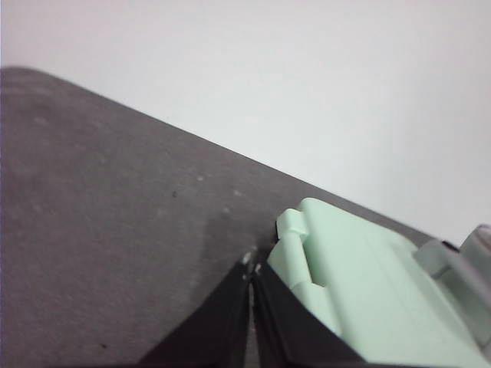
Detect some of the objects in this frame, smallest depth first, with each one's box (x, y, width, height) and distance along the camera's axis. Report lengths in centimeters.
mint green plastic case: [268, 199, 223, 169], 30.3 cm
gray metal object: [414, 225, 77, 135], 32.7 cm

